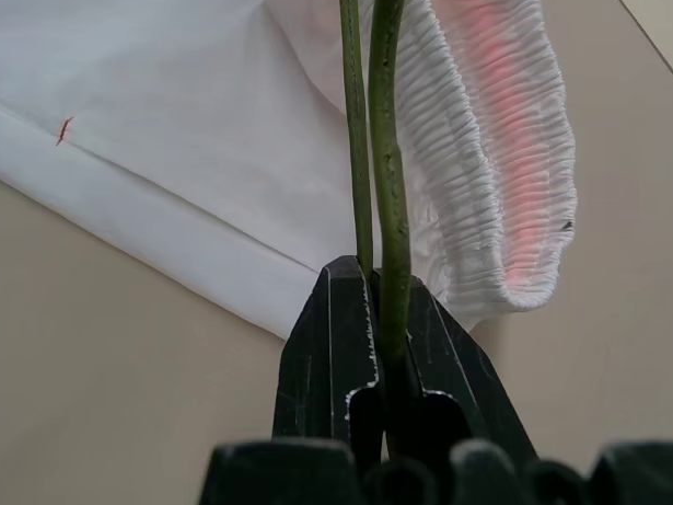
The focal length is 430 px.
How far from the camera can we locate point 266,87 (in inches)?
7.24

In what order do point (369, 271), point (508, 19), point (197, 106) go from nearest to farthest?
point (369, 271), point (508, 19), point (197, 106)

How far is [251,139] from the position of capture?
0.173 m

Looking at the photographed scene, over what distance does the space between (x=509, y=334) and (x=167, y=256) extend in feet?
0.393

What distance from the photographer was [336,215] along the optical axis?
0.539 ft

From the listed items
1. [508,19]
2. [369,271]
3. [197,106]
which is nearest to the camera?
[369,271]

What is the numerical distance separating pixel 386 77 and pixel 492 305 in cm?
7.3

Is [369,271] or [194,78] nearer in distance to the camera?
[369,271]

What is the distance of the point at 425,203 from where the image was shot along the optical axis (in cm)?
11.9

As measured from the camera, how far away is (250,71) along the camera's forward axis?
0.186m

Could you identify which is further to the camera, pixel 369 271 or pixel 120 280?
pixel 120 280

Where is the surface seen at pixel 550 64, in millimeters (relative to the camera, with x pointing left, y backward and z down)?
(-64, -128, -56)

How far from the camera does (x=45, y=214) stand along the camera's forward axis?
0.149 m

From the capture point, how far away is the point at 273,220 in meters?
0.161

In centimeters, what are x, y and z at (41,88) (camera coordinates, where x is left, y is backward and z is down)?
(11.5, -16.7, -6.4)

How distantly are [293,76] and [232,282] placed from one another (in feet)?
0.316

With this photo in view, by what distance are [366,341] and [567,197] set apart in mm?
100

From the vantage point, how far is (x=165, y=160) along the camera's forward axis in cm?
16.4

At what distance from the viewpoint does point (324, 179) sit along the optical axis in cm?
17.0

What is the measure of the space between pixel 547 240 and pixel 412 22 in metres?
0.073

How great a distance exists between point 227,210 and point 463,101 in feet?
0.297

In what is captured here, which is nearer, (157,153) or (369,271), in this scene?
(369,271)

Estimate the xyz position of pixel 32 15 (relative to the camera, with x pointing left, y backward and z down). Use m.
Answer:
(0.127, -0.178, -0.099)
